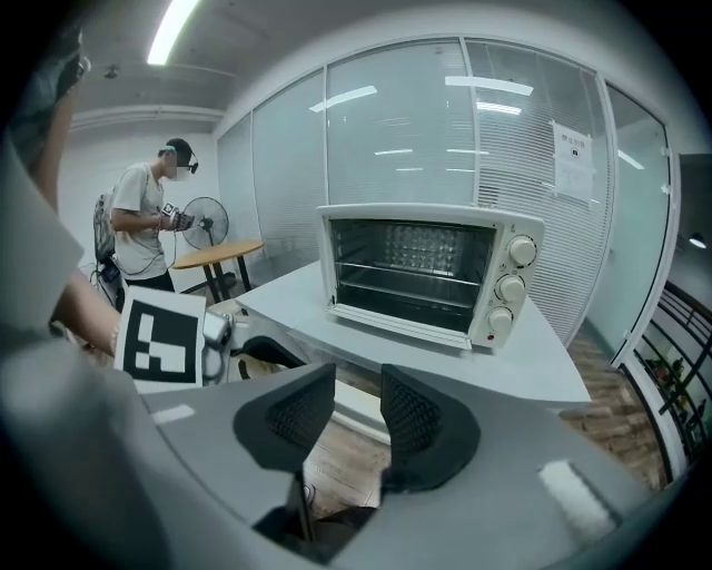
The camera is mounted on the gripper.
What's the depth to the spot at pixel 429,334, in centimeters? 32.6 cm
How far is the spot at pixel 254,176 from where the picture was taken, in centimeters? 164.5 cm
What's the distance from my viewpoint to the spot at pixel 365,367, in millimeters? 318 mm
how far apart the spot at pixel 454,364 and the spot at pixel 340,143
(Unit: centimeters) 151.5 cm
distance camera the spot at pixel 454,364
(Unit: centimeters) 27.6 cm
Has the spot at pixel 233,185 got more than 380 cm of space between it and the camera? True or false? false
